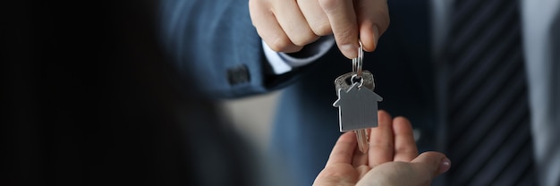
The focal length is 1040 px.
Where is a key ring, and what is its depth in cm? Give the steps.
Pixel: (358, 62)
Edge pixels: (358, 77), (360, 41)
Span in pixels = √((360 - 358)² + (77 - 41)²) = 36 px
Actual span ≈ 2.6 cm
Distance = focal length · actual span / span in pixels = 1040 · 2.6 / 36 = 75.1 cm
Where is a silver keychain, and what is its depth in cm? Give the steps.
Pixel: (357, 101)
Edge pixels: (360, 43), (360, 151)
Span in pixels = 151 - 43 = 108 px
Actual span ≈ 7.7 cm
Distance = focal length · actual span / span in pixels = 1040 · 7.7 / 108 = 74.1 cm
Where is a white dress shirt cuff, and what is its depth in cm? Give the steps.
Pixel: (299, 56)
Edge pixels: (269, 63), (334, 43)
Span in pixels = √((334 - 269)² + (63 - 43)²) = 68 px
Actual span ≈ 6.0 cm
Distance = focal length · actual span / span in pixels = 1040 · 6.0 / 68 = 91.8 cm
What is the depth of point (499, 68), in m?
0.96
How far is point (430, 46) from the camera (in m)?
1.00
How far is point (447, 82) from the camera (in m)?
0.98
